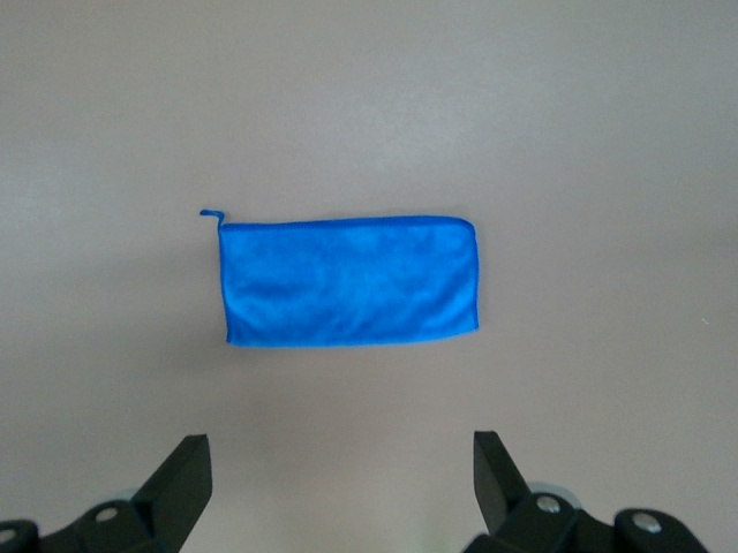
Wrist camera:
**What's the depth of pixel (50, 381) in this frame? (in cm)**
Approx. 53.7 cm

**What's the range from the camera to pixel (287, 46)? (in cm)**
Approx. 46.8 cm

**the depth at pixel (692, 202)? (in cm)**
Approx. 51.0 cm

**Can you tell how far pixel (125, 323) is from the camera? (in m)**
Approx. 0.525 m

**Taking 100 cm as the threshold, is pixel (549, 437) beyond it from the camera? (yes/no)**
No

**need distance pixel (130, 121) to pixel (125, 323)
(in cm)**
Approx. 23.0 cm

